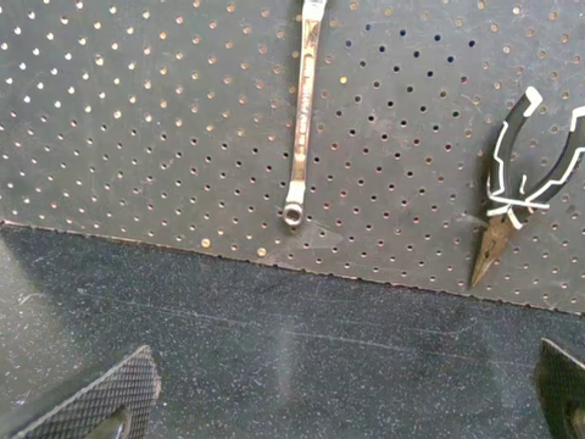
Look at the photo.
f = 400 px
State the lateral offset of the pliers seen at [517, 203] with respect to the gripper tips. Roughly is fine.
right: 12cm
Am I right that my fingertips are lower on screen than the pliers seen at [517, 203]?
yes
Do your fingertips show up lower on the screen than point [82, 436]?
no
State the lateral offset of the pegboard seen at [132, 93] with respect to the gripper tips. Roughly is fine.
left: 18cm
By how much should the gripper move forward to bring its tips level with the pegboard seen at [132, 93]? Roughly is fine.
25cm
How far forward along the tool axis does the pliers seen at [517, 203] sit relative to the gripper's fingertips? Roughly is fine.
21cm
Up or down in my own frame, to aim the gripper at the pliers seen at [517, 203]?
down
